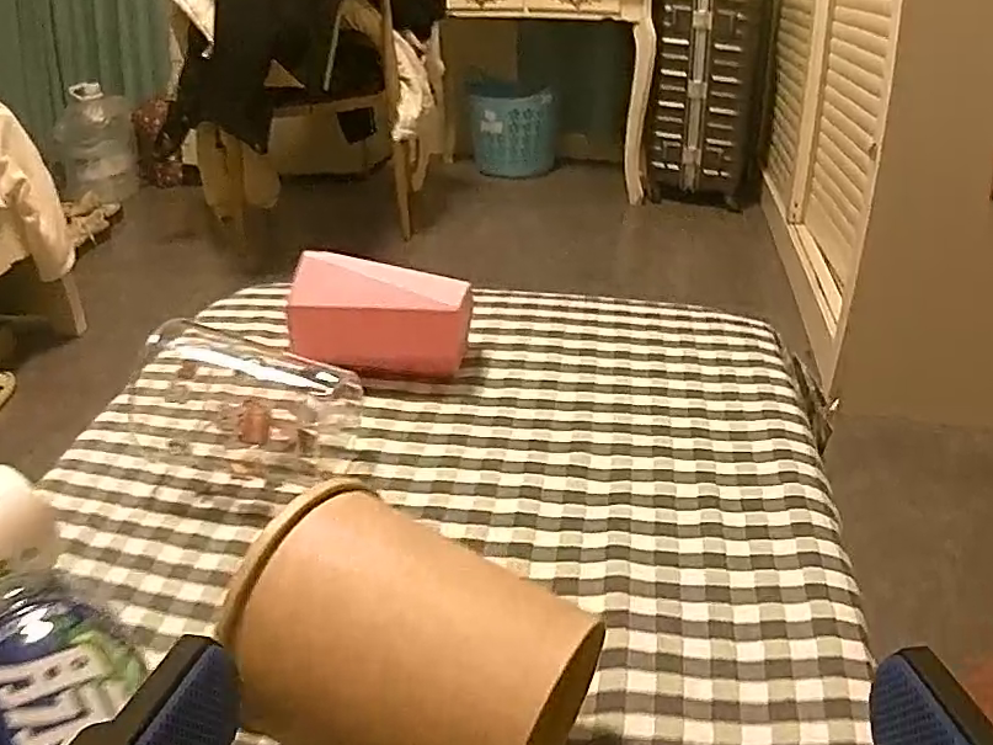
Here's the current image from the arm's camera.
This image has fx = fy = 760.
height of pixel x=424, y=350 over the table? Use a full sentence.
Pixel x=424, y=350 is 0.020 m above the table.
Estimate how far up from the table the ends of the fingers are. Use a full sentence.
The tool tip's height over the table is 0.111 m.
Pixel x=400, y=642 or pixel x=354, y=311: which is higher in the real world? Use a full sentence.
The one that's higher is pixel x=400, y=642.
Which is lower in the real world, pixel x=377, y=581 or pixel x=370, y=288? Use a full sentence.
Of pixel x=377, y=581 and pixel x=370, y=288, pixel x=370, y=288 is lower.
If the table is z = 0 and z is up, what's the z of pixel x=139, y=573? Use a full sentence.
Relative to the table, the height of pixel x=139, y=573 is 0.000 m.
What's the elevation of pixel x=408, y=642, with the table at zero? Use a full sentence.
Pixel x=408, y=642 is 0.070 m above the table.
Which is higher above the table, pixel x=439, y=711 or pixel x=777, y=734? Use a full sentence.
Of pixel x=439, y=711 and pixel x=777, y=734, pixel x=439, y=711 is higher.
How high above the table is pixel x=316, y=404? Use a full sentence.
Measured up from the table, pixel x=316, y=404 is at 0.045 m.
